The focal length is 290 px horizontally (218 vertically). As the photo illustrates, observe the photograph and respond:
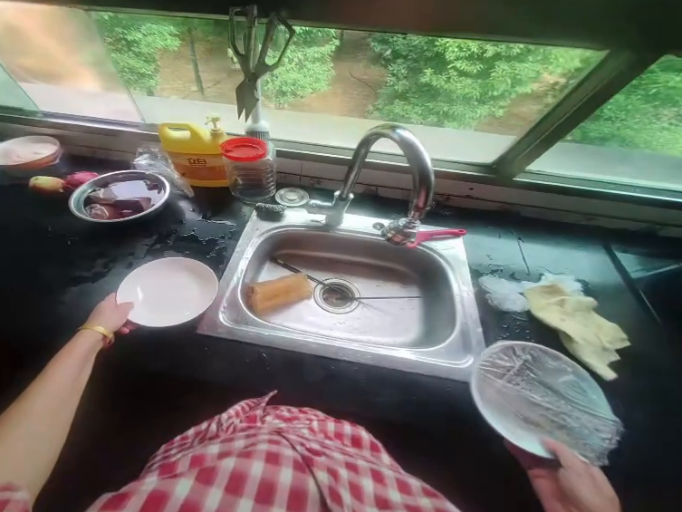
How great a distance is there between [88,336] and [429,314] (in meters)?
0.637

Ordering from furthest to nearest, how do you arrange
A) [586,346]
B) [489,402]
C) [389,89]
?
[389,89], [586,346], [489,402]

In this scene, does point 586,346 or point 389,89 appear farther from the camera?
point 389,89

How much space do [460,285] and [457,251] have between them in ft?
0.329

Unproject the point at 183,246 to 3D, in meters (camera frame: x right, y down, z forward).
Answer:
(-0.352, -0.025, 0.588)

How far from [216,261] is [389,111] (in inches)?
182.70

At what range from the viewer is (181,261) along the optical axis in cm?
52.0

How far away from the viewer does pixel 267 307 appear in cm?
63.9

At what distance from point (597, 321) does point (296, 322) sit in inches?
22.42

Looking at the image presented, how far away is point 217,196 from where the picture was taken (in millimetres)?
694

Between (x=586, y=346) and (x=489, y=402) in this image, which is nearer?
(x=489, y=402)

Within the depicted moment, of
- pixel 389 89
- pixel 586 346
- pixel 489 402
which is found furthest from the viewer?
pixel 389 89

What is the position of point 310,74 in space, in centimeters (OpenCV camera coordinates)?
(-40.6, -341.7, 366.7)

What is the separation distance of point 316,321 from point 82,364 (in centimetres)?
44.0

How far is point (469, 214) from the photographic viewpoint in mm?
793

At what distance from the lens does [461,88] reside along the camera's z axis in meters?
3.527

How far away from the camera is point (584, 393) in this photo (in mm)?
459

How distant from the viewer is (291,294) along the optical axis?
0.680 m

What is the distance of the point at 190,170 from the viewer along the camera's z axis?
0.617m

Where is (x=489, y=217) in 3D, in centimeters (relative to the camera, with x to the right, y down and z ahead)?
(36.4, -13.2, 79.6)

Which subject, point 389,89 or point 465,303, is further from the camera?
point 389,89

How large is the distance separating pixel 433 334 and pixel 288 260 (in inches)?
15.21

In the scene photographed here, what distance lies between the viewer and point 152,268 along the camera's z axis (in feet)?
1.618
